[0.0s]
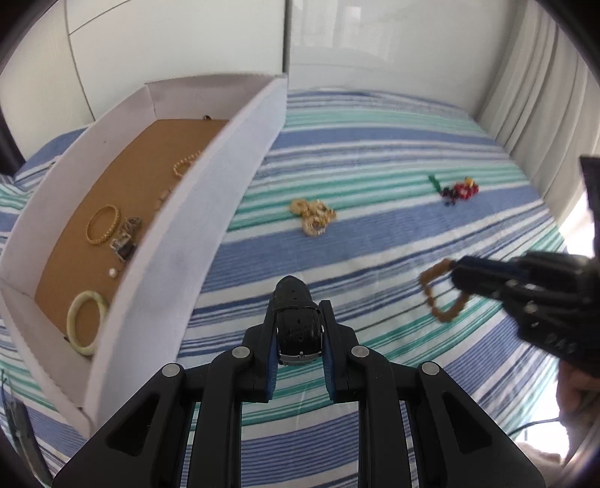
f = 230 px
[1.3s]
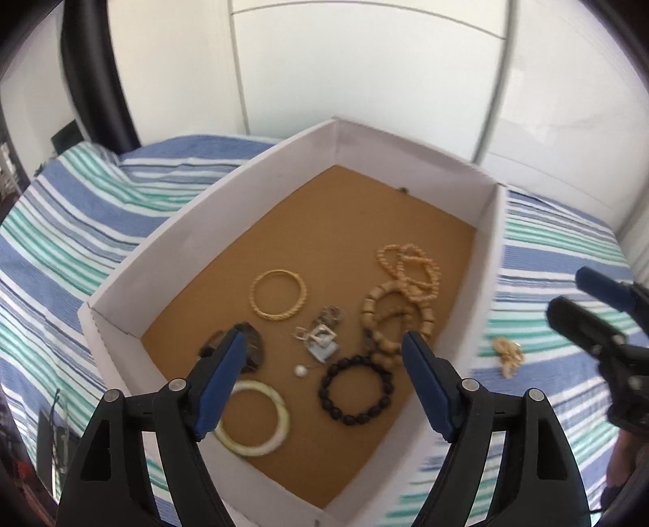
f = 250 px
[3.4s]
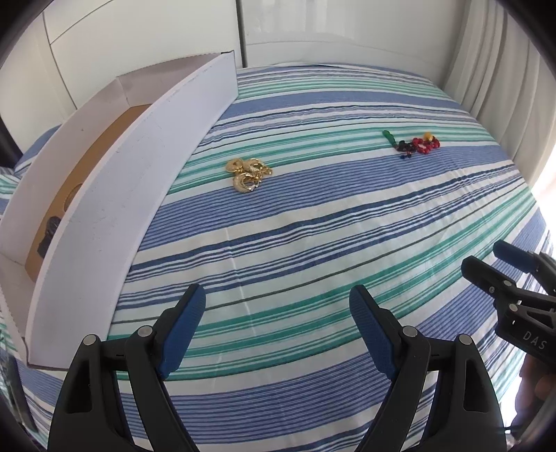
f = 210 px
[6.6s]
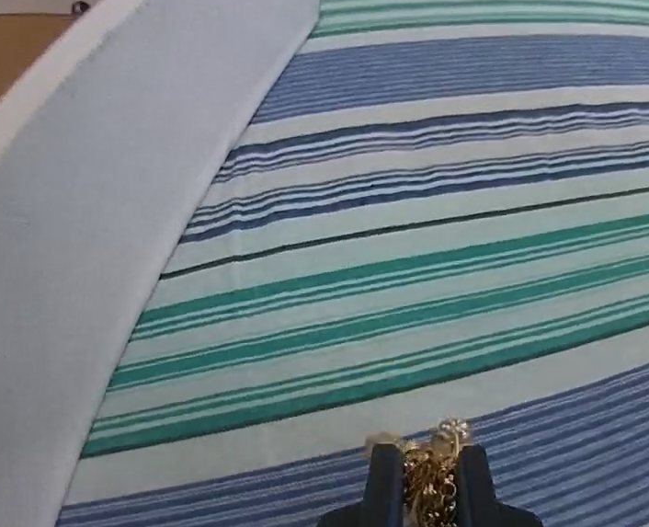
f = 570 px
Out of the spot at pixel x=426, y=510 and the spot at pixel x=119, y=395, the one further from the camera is the spot at pixel x=119, y=395.
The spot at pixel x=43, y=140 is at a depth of 5 inches.
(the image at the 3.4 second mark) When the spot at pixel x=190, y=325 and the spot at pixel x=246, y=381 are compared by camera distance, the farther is the spot at pixel x=246, y=381.
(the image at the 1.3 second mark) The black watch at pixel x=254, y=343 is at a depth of 9 inches.
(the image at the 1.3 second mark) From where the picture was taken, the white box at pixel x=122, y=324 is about 8 inches away.
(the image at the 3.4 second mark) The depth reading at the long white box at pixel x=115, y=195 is 6 inches.
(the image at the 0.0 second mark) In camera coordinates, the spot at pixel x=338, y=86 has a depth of 19 inches.
